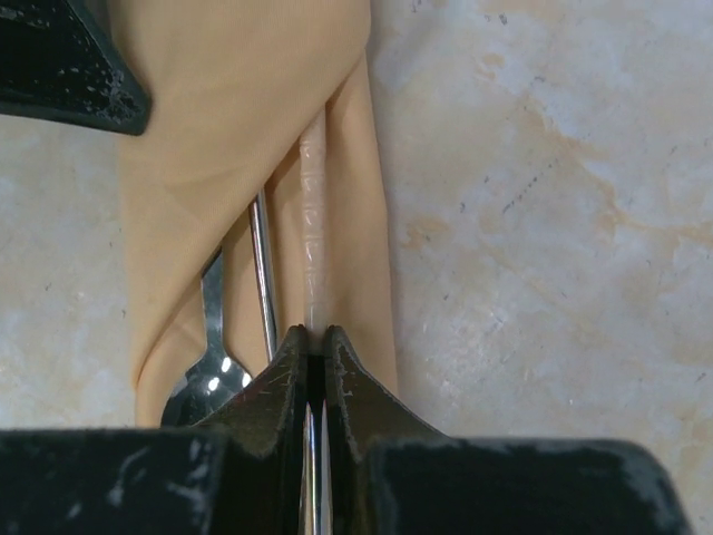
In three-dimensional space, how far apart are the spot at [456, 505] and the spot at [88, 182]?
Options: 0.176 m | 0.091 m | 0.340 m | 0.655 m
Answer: 0.176 m
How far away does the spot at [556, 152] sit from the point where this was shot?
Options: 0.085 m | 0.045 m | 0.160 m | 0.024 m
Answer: 0.160 m
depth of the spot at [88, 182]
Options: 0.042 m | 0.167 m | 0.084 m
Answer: 0.167 m
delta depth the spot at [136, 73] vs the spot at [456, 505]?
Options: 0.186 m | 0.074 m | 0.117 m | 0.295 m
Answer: 0.117 m
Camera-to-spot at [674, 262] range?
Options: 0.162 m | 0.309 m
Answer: 0.162 m
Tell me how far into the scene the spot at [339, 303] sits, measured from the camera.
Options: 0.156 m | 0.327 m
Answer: 0.156 m
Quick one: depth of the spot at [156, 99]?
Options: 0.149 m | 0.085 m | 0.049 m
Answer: 0.149 m
